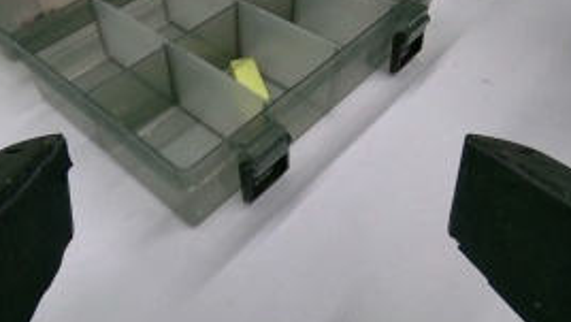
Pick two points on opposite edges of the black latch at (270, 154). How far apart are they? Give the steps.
Physical span ≈ 2.9 cm
Edges: (241, 184), (289, 136)
Span in the image = √((289 − 241)² + (184 − 136)²) = 68 px
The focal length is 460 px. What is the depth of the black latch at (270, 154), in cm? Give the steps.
Depth = focal length × physical span / span in the image = 460 × 2.9 / 68 = 19.6 cm
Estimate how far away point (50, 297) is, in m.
0.182
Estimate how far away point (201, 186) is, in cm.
18.3
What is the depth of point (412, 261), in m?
0.188
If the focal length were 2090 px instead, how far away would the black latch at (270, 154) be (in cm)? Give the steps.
Depth = focal length × physical span / span in the image = 2090 × 2.9 / 68 = 89.1 cm
